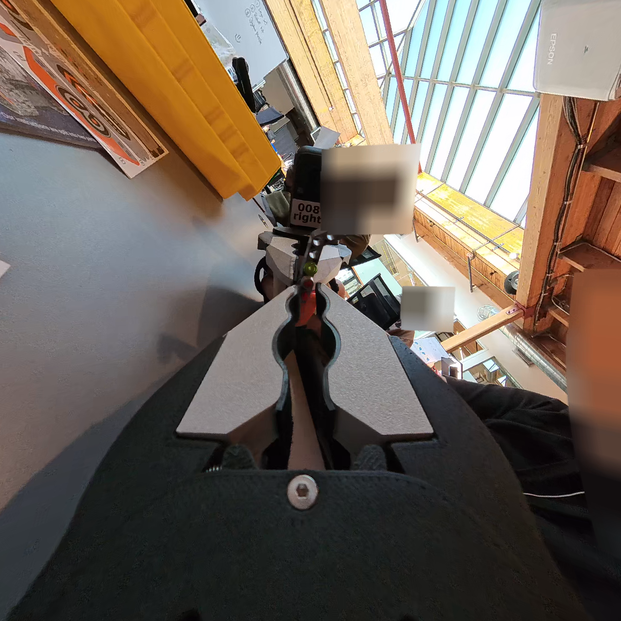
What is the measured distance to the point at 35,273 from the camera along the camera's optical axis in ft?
0.331

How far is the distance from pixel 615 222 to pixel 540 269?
837 mm

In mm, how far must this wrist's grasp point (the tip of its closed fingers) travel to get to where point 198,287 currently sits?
98

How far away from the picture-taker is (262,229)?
1.736 feet

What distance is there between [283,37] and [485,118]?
4055 millimetres

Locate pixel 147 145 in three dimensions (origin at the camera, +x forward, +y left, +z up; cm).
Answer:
(25.4, 15.9, 16.1)

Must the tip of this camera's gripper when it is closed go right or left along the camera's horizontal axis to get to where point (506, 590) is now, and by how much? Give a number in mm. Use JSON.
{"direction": "right", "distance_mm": 30}

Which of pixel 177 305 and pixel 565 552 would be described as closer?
pixel 177 305

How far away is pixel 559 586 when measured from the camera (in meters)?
0.042

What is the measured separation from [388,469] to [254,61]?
393.4 cm

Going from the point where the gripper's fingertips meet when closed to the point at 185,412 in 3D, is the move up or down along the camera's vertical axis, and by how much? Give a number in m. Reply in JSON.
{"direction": "down", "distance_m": 0.041}

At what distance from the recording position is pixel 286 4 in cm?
468.8

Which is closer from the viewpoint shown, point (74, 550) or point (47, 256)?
point (74, 550)

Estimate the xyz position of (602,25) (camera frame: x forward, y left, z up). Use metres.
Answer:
(1.364, -1.528, 1.494)

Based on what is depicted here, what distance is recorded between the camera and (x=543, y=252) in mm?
3250

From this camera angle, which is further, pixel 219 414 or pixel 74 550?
pixel 219 414

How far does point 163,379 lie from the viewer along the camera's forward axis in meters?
0.127

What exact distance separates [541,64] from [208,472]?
283.4 cm

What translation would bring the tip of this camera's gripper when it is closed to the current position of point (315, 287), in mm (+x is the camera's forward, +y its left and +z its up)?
(-15, -3, -2)

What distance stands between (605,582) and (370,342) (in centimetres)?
36.2

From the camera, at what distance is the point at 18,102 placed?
0.448 feet

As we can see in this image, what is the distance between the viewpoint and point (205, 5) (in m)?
2.500

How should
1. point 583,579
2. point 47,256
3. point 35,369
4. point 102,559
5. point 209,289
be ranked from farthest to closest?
point 583,579, point 209,289, point 47,256, point 35,369, point 102,559

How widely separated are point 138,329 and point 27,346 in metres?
0.044

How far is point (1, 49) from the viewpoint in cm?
14.7

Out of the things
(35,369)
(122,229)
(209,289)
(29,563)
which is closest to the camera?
(29,563)

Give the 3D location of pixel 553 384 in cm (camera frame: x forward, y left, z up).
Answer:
(392.3, -366.0, -111.3)
